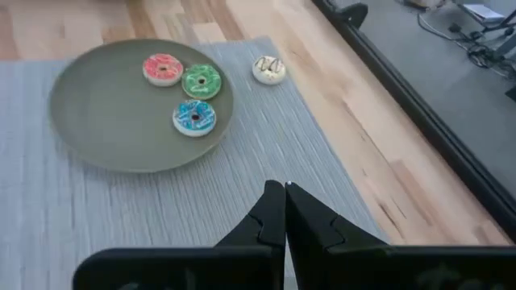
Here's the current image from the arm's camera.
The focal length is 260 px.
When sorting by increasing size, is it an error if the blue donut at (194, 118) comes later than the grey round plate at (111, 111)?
Yes.
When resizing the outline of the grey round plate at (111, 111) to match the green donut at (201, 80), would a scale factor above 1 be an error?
Yes.
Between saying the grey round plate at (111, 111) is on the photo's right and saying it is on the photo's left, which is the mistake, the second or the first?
The first.
